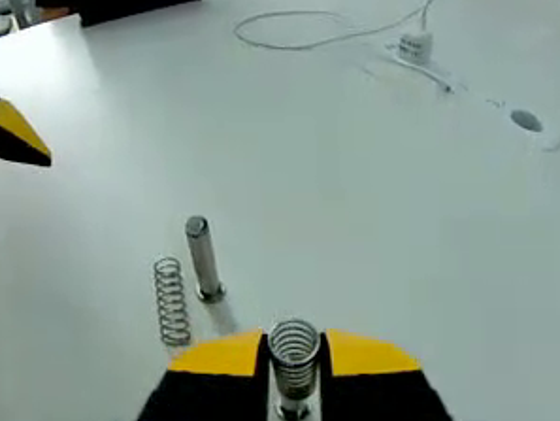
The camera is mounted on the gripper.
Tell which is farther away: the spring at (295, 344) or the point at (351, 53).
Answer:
The point at (351, 53)
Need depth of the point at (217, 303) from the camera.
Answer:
220 millimetres
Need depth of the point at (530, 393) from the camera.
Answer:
168 millimetres
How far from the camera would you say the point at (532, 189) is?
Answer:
283 millimetres
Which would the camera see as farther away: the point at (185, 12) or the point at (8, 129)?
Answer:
The point at (185, 12)
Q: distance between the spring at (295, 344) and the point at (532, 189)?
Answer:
267 millimetres
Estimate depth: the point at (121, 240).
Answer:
250 millimetres
